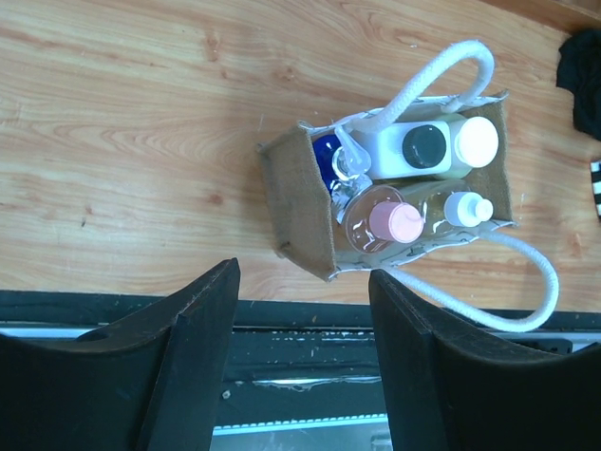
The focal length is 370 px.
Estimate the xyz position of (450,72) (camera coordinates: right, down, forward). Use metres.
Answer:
(0.209, -0.213, 0.513)

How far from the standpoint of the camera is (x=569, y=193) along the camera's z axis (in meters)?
0.602

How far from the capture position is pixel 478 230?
35.3cm

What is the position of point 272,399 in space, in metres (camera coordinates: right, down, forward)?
(-0.036, 0.218, 0.462)

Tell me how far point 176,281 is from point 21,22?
0.967 ft

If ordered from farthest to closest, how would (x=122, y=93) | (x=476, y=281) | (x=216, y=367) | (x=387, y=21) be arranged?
1. (x=476, y=281)
2. (x=387, y=21)
3. (x=122, y=93)
4. (x=216, y=367)

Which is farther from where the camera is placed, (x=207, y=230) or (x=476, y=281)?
(x=476, y=281)

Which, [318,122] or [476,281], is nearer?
[318,122]

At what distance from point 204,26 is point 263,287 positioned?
30.5 centimetres

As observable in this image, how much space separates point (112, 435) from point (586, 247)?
0.769 metres

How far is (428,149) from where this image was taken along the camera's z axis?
0.301 meters

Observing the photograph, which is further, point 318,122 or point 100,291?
point 318,122

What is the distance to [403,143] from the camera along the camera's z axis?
30.7 cm

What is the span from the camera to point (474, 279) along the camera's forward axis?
1.814 feet

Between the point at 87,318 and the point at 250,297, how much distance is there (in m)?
0.177

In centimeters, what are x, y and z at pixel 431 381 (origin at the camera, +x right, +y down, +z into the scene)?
(2.7, 3.2, 7.4)

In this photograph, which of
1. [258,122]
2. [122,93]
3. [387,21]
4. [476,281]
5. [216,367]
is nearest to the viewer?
[216,367]

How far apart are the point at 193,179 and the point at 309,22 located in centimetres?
23.6

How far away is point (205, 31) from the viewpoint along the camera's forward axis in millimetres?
410

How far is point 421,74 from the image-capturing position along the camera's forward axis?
0.732 ft

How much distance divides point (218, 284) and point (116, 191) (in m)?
0.328

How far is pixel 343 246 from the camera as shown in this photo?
1.100 feet

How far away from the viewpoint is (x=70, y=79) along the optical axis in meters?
0.373
